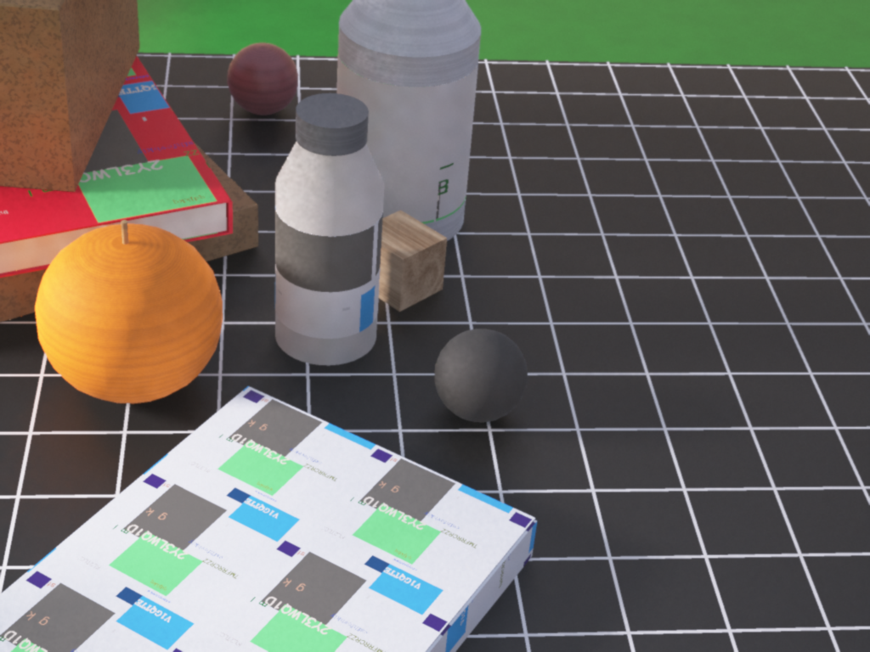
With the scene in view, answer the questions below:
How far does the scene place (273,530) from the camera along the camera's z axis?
21.94 inches

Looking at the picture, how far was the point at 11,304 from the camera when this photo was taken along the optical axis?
677 millimetres

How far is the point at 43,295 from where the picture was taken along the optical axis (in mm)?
611

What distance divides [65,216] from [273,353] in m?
0.112

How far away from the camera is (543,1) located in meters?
2.777

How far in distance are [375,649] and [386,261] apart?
232 mm

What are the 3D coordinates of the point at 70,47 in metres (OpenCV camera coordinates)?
(-0.160, -0.122, 0.659)

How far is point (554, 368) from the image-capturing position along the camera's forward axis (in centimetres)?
68.0

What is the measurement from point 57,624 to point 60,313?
0.458 ft

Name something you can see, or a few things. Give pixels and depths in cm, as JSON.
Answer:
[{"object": "ball", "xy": [262, 78], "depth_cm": 82.3}, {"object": "bottle", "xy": [328, 234], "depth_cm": 62.9}]

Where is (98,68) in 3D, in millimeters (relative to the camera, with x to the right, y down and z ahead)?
(-161, -123, 716)

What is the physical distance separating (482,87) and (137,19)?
212mm

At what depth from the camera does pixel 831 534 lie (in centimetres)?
60.5

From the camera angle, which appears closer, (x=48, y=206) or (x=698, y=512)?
(x=698, y=512)

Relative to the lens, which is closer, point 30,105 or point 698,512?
point 698,512

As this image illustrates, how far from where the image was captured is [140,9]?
2.635 metres

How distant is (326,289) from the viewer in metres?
0.646

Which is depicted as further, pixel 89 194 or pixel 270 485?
pixel 89 194
